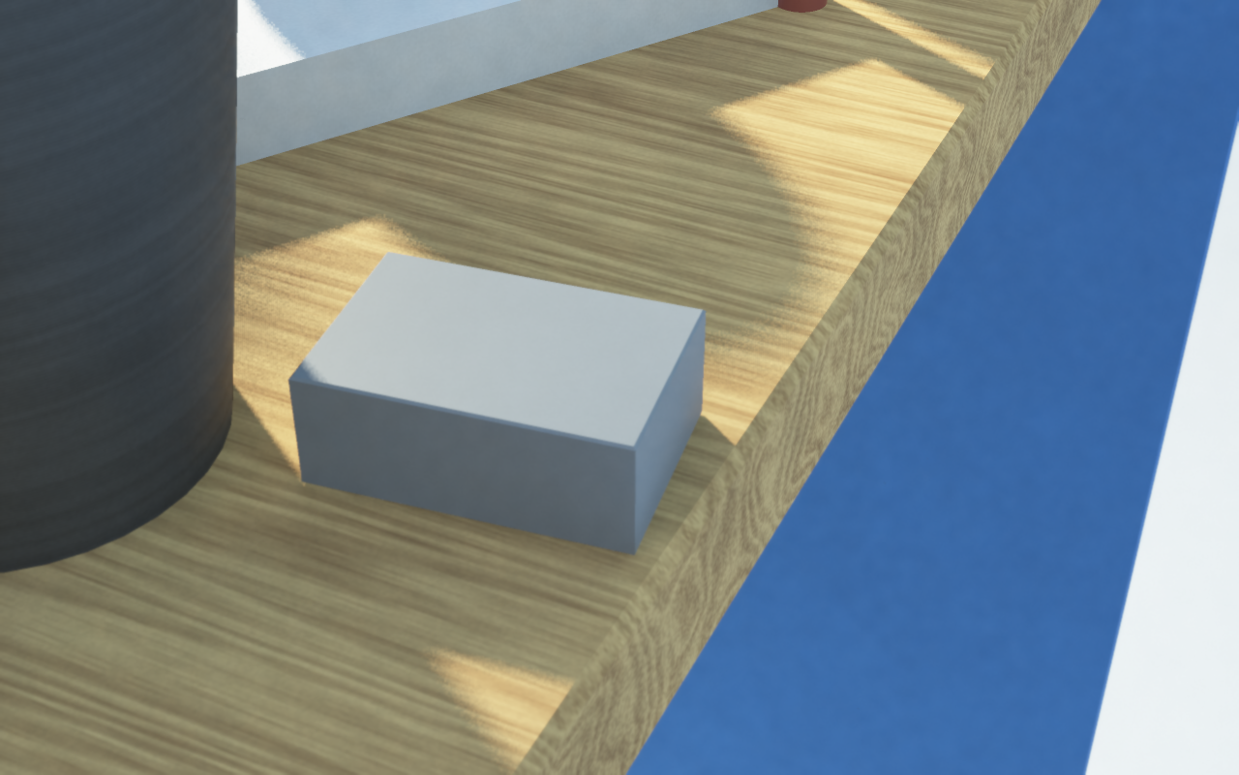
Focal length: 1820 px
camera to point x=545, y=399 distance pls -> Point x=545, y=399 sits 24.5 centimeters from the camera.
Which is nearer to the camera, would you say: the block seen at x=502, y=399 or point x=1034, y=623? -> Of point x=1034, y=623 and the block seen at x=502, y=399, the one nearer the lens is the block seen at x=502, y=399.
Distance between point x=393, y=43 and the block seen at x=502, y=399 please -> The distance separating point x=393, y=43 and the block seen at x=502, y=399 is roughly 11.5 centimeters.
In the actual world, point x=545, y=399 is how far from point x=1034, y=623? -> A straight line from point x=545, y=399 to point x=1034, y=623 would be 83.7 centimeters long.
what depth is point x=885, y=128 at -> The camera is separated from point x=885, y=128 by 34.3 centimeters.
